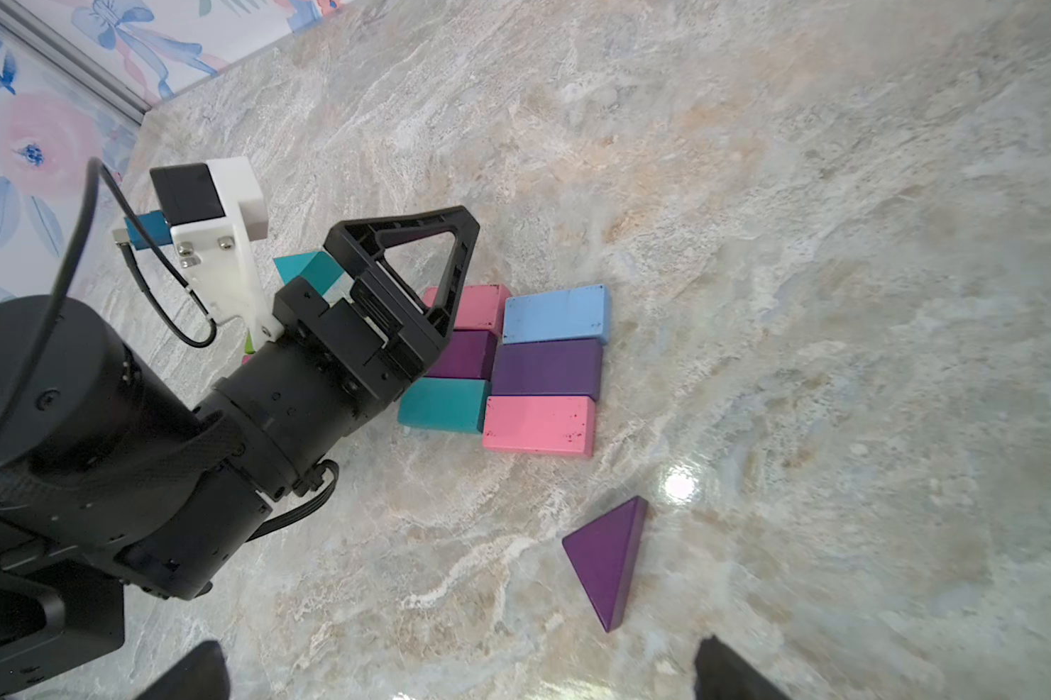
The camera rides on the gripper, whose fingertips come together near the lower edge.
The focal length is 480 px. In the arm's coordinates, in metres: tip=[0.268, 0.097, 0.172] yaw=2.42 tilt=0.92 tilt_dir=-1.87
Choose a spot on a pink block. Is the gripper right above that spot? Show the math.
Pink block: pixel (529, 424)
Where the gripper would land: (622, 617)
Offset right in the image ≈ -0.042 m
Offset up in the image ≈ 0.091 m
Image right, in the arm's axes = (cos(yaw), sin(yaw)) = (cos(2.42), sin(2.42)) = (-0.751, 0.661)
Image up, in the arm's axes = (-sin(yaw), cos(yaw)) = (-0.661, -0.751)
Move = offset right × image right + offset up × image up = -0.042 × (-0.751, 0.661) + 0.091 × (-0.661, -0.751) = (-0.029, -0.096) m
New position = tip + move = (0.268, 0.097) + (-0.029, -0.096) = (0.239, 0.001) m
Distance to move = √((-0.029)² + (-0.096)²) = 0.100 m
Lined up (within 0.02 m)? 0.100 ≥ 0.02, so no
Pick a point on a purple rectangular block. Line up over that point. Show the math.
Purple rectangular block: pixel (467, 356)
Where the gripper would land: (622, 617)
Offset right in the image ≈ -0.083 m
Offset up in the image ≈ 0.138 m
Image right, in the arm's axes = (cos(yaw), sin(yaw)) = (cos(2.42), sin(2.42)) = (-0.751, 0.661)
Image up, in the arm's axes = (-sin(yaw), cos(yaw)) = (-0.661, -0.751)
Move = offset right × image right + offset up × image up = -0.083 × (-0.751, 0.661) + 0.138 × (-0.661, -0.751) = (-0.029, -0.159) m
New position = tip + move = (0.268, 0.097) + (-0.029, -0.159) = (0.239, -0.062) m
Distance to move = √((-0.029)² + (-0.159)²) = 0.162 m
Lined up to begin with (within 0.02 m)? 0.162 ≥ 0.02, so no
